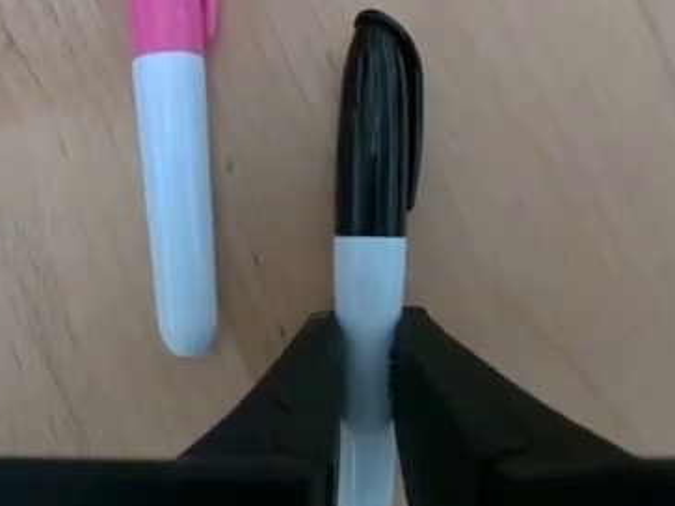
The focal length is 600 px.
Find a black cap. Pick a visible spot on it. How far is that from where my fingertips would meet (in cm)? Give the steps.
Where the fingertips would meet: at (357, 333), depth ≈ 10.9 cm
Black cap: at (380, 129), depth ≈ 8.1 cm
Ahead = object depth - fingertip depth = 8.1 - 10.9 = -2.8 cm
Right of the fingertips ≈ 0.0 cm
Down from the fingertips ≈ -3.2 cm
Distance = √(ahead² + right² + down²) = √((-2.8)² + 0.0² + (-3.2)²) = 4.3 cm
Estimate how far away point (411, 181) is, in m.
0.086
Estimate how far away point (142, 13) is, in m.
0.081
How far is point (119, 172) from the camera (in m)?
0.087
